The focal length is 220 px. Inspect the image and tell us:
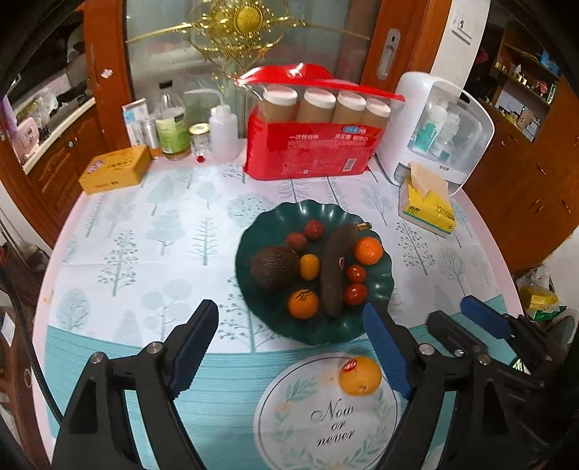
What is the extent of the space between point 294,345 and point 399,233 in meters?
0.297

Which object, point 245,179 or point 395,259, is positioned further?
point 245,179

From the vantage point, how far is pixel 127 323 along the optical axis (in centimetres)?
25.0

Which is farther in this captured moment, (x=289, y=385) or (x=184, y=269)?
(x=184, y=269)

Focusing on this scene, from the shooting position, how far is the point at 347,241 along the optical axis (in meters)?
0.317

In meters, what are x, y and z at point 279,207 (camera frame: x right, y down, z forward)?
(-0.014, -0.064, 0.371)

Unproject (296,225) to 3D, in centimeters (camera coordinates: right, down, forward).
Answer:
(1.5, -3.3, 37.3)

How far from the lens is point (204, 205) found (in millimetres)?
389

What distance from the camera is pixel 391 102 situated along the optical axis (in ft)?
1.139

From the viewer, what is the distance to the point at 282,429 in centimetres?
20.6

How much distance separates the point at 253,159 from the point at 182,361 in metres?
0.388

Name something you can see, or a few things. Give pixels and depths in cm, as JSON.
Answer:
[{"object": "green plate", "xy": [384, 286], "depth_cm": 31.5}]

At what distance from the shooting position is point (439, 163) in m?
0.399

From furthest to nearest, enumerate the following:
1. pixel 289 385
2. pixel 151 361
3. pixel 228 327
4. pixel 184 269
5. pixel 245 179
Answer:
pixel 245 179 > pixel 184 269 > pixel 228 327 > pixel 289 385 > pixel 151 361

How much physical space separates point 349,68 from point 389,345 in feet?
2.029

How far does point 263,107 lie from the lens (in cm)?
29.8

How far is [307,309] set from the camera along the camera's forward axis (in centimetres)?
27.2

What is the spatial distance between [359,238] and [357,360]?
0.187 meters
